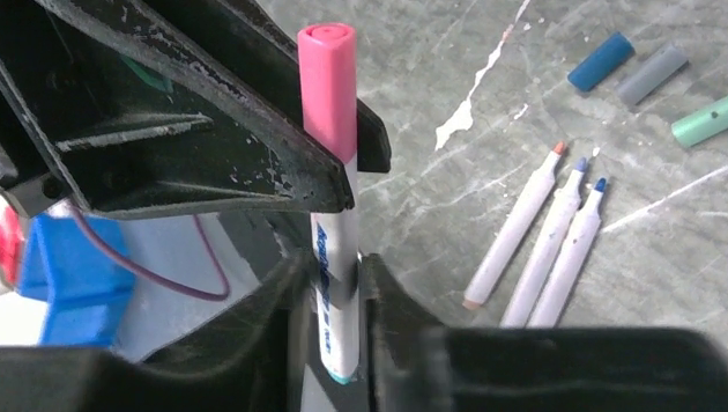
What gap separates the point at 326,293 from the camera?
14.0 centimetres

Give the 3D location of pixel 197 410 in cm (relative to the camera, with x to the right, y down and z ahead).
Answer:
(-1.6, 1.9, 4.6)

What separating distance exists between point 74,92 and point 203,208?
4.6 centimetres

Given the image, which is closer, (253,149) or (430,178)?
(253,149)

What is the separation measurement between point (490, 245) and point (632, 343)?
10.80 inches

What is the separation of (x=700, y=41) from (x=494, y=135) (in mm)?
110

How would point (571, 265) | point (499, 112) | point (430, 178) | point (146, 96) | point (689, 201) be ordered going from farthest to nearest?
point (430, 178) > point (499, 112) > point (571, 265) > point (689, 201) > point (146, 96)

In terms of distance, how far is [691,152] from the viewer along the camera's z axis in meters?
0.227

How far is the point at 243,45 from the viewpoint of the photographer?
123 mm

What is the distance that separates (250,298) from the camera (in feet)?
0.351

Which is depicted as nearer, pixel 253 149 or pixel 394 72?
pixel 253 149

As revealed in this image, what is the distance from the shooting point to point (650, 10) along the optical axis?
0.236 meters

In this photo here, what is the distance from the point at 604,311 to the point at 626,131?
0.091 meters

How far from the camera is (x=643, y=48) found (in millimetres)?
239

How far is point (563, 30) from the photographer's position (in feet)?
0.875

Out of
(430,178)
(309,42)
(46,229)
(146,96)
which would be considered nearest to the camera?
(309,42)

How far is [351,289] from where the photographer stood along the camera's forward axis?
0.140 metres

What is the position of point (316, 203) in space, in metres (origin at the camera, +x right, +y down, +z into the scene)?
(-0.012, -0.001, 0.120)

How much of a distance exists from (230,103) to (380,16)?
27.7 centimetres

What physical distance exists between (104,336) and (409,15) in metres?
0.707

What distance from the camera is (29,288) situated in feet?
2.613

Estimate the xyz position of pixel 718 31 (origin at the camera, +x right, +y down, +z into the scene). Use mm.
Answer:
(154, -76, 217)

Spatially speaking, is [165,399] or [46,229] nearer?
[165,399]
